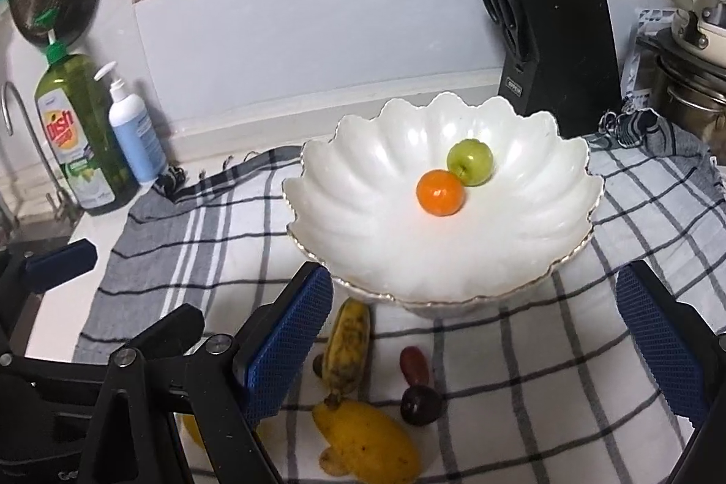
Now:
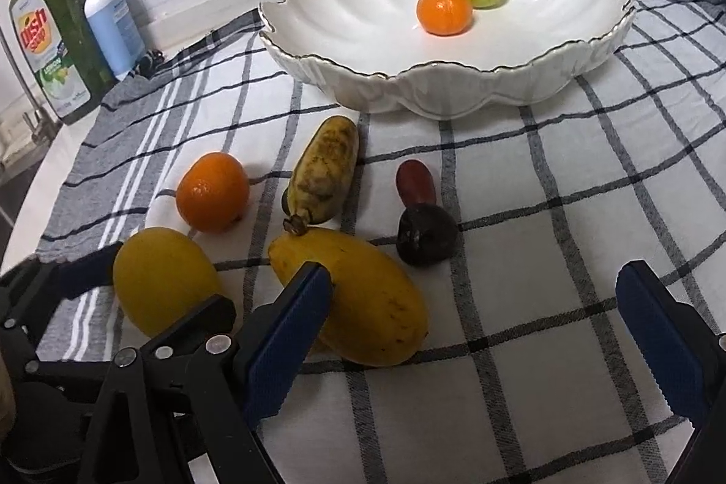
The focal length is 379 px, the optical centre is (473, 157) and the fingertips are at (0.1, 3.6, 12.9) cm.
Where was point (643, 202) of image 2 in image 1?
[584, 379]
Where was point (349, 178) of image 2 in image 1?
[365, 358]
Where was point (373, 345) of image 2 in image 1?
[386, 480]
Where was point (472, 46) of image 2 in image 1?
[462, 229]
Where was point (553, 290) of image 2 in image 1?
[507, 444]
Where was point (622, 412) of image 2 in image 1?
out of view
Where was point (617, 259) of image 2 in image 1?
[556, 424]
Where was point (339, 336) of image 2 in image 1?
[363, 473]
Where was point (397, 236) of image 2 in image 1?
[400, 402]
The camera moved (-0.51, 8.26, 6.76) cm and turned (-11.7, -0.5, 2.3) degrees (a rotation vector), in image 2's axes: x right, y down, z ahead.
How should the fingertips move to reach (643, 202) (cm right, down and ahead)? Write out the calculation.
Same point in image 1: (584, 379)
Lens distortion: too large to triangulate
Depth by eye ≈ 19.1 cm
Right of the camera ≈ 9.3 cm
Down from the camera ≈ 2.4 cm
From the fingertips = (right, down, depth) − fingertips = (9.3, 2.4, 19.1) − (0.1, 3.6, 12.9) = (9.2, -1.2, 6.2) cm
Is that point where the fingertips would close? no
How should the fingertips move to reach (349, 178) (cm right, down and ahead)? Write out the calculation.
Same point in image 1: (365, 358)
Lens distortion: too large to triangulate
Depth by eye ≈ 18.5 cm
Right of the camera ≈ -6.3 cm
Down from the camera ≈ 1.0 cm
From the fingertips = (right, down, depth) − fingertips = (-6.3, 1.0, 18.5) − (0.1, 3.6, 12.9) = (-6.4, -2.6, 5.6) cm
Is that point where the fingertips would close? no
